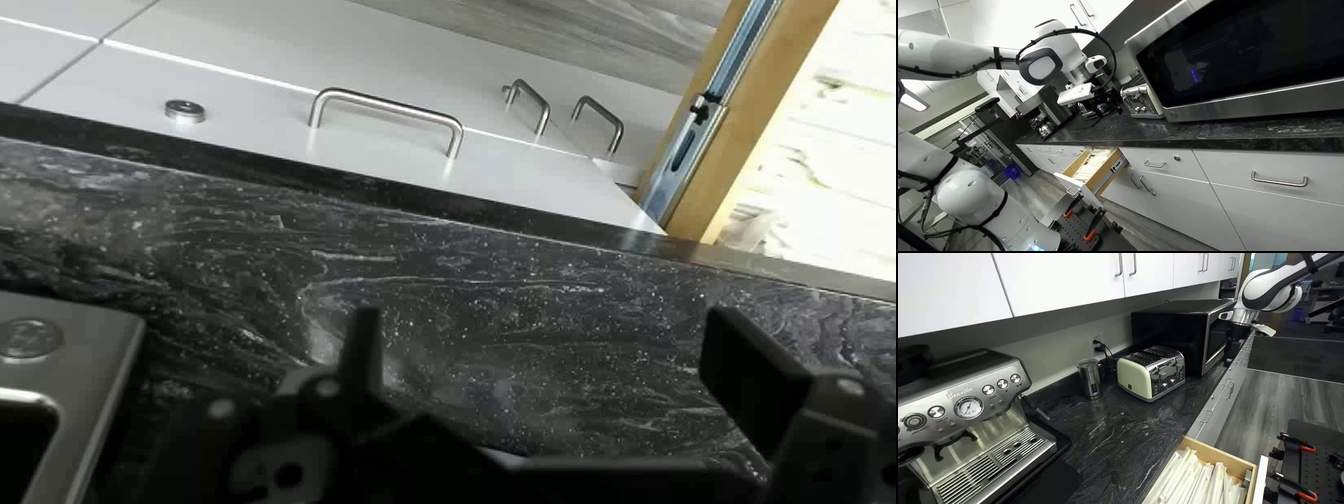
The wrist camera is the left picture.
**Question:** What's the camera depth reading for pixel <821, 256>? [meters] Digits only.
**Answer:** 0.522

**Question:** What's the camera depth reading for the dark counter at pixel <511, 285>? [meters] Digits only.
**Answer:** 0.355

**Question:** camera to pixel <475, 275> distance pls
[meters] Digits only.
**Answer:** 0.346

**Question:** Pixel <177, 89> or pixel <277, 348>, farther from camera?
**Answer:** pixel <177, 89>

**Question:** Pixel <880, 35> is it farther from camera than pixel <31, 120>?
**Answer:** Yep

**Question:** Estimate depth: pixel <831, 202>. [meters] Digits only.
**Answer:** 0.516

